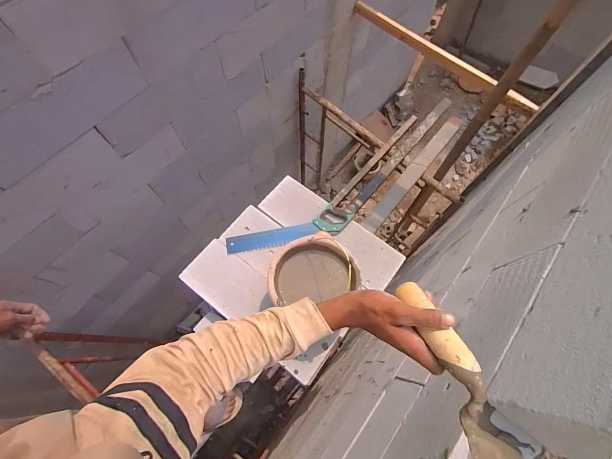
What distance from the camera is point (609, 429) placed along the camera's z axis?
0.25 metres

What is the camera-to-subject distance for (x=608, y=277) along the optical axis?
1.235ft

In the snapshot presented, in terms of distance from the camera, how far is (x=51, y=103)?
40.12 inches

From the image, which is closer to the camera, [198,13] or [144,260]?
[198,13]

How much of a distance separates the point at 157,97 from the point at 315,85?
1426mm

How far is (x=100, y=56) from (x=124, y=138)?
0.35m

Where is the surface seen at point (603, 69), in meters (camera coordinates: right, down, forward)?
(1.072, -0.579, 1.098)

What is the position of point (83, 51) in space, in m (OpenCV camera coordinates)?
(-0.730, -0.585, 1.000)

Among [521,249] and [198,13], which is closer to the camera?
[521,249]

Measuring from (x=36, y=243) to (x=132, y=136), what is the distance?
589 millimetres

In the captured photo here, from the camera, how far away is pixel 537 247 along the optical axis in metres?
0.59

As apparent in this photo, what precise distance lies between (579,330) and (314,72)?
233.4cm

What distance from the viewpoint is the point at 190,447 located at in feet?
1.09

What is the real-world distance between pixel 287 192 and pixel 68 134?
846 mm

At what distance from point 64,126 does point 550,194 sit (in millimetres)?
1520

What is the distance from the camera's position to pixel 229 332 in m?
0.41

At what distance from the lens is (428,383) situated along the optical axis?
1.984ft

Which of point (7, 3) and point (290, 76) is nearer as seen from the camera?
point (7, 3)

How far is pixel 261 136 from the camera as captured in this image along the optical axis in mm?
2179

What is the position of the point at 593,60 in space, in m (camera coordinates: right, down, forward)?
(1.104, -0.650, 1.168)

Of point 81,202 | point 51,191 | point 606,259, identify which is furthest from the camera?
point 81,202

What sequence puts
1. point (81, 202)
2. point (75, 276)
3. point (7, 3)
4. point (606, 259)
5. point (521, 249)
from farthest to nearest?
1. point (75, 276)
2. point (81, 202)
3. point (7, 3)
4. point (521, 249)
5. point (606, 259)

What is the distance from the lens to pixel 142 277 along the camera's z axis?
1.82m
